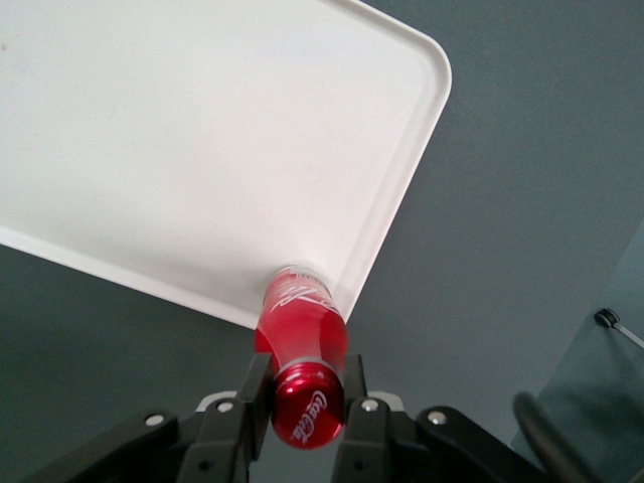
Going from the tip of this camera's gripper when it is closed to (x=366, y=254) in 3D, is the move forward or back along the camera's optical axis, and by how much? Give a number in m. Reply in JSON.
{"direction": "forward", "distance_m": 0.168}

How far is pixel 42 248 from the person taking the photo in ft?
0.964

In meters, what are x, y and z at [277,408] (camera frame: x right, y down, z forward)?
(-0.018, 0.059, 0.137)

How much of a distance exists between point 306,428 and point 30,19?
1.036 feet

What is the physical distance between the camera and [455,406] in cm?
36.9

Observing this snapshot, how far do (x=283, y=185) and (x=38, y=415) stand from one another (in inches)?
11.11

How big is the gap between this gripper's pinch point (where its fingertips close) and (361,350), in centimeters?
19.8

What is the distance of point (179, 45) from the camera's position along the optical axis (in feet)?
0.901

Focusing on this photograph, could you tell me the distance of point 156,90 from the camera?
0.916 ft

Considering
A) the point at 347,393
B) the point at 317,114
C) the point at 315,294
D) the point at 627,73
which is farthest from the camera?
the point at 627,73

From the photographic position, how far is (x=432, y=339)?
13.79 inches

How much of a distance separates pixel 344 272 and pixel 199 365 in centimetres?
14.7

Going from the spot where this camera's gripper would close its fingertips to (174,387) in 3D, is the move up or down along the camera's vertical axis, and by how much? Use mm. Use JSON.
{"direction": "down", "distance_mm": 72}

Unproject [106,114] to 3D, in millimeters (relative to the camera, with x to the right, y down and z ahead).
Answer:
(-160, -93, 279)

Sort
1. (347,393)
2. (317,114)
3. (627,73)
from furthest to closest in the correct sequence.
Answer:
(627,73)
(317,114)
(347,393)

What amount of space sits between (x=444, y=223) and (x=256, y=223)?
0.513 ft

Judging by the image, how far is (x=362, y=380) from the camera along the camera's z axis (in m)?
0.126

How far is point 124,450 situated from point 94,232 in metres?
0.248

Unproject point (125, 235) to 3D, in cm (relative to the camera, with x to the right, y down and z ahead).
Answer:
(-15.6, -0.5, 29.9)

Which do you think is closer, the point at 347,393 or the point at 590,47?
the point at 347,393

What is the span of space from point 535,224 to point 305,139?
0.699 feet

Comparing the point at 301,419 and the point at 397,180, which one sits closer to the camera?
the point at 301,419

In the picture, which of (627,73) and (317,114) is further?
(627,73)

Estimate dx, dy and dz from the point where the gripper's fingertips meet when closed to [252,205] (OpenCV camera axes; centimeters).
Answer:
(-4.9, -8.2, 15.0)

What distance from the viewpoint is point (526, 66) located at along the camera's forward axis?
30.7 centimetres

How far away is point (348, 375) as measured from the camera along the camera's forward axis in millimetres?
129

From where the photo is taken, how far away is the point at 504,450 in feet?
0.287
